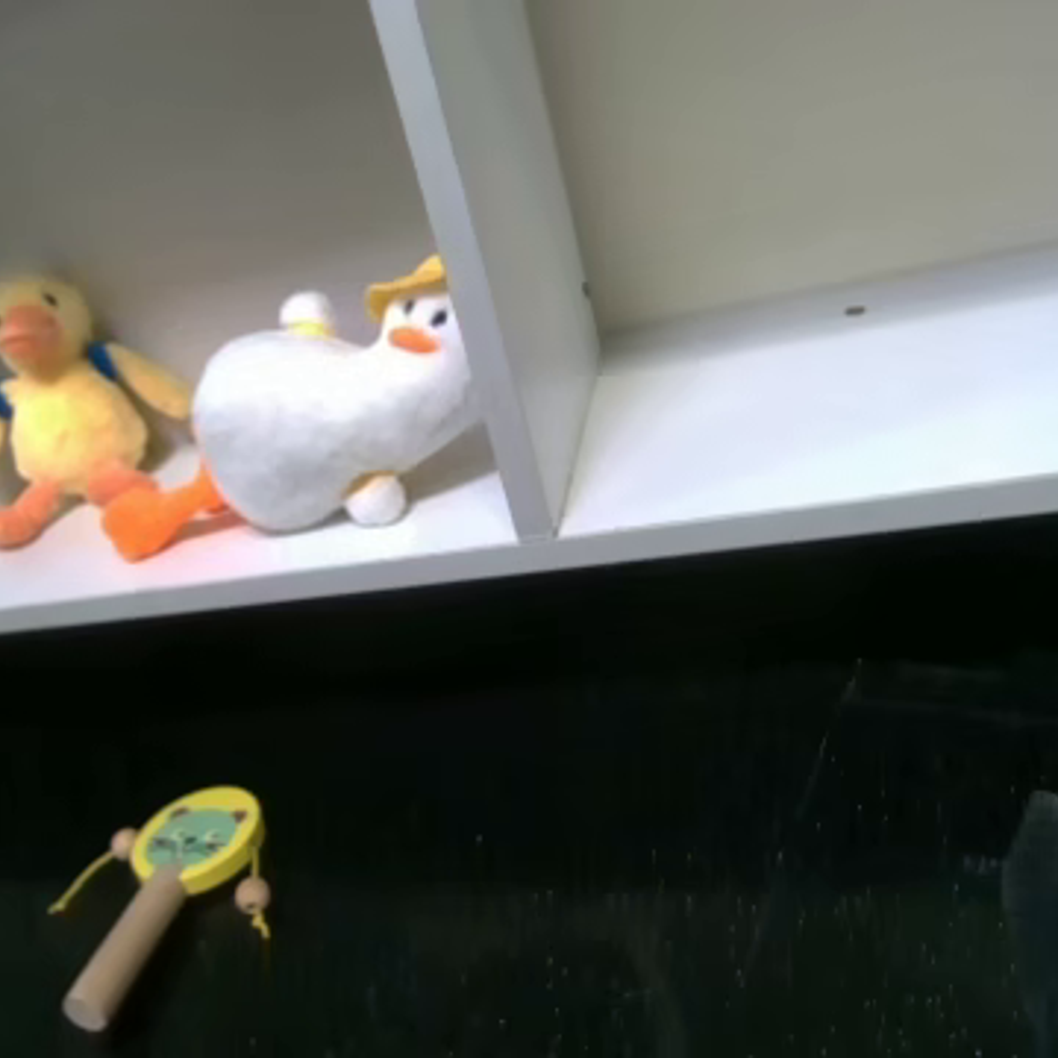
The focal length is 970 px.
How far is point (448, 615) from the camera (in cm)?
45.9
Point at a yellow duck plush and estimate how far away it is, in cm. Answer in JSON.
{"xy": [60, 407], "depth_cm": 47.1}
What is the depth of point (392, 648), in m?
0.447
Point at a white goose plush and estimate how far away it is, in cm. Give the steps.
Pixel: (330, 412)
Endpoints: (257, 333), (310, 525)
Apparent size = sqrt((310 - 257)**2 + (525 - 333)**2) = 199 px
Real size ~ 7.6 cm
Depth = focal length * real size / apparent size = 970 * 7.6 / 199 = 37.0 cm
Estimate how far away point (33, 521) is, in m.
0.461
